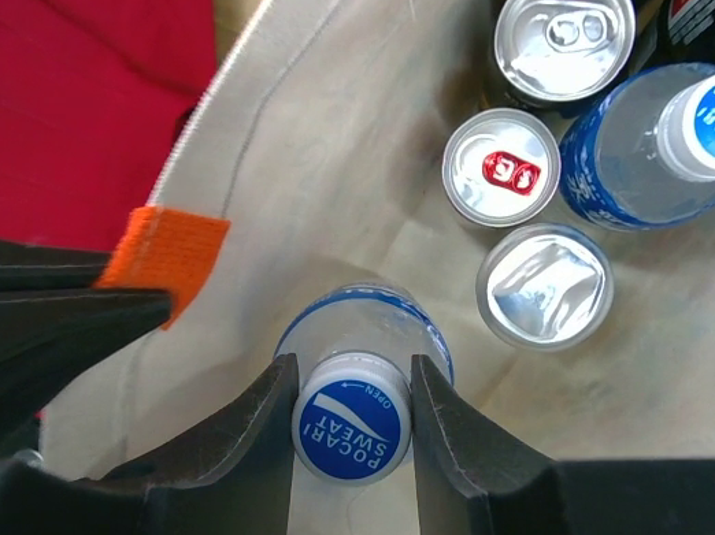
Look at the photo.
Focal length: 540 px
### Tell me the width of the silver red-tabbed drink can at <502, 160> in the real world. [cm]
The true width of the silver red-tabbed drink can at <502, 160> is 5.1 cm.

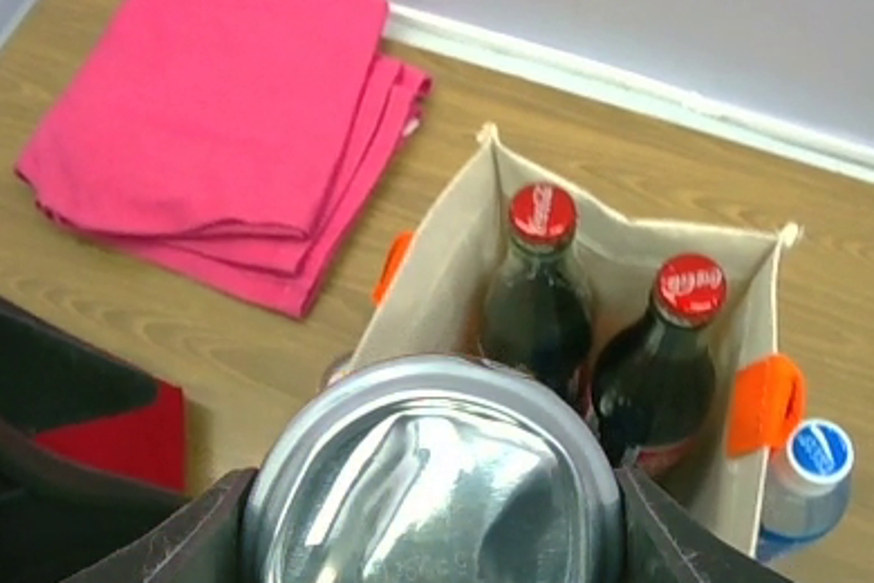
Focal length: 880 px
### Tell me the width of the orange strap at <767, 402> in the real world. [cm]
The true width of the orange strap at <767, 402> is 2.8 cm.

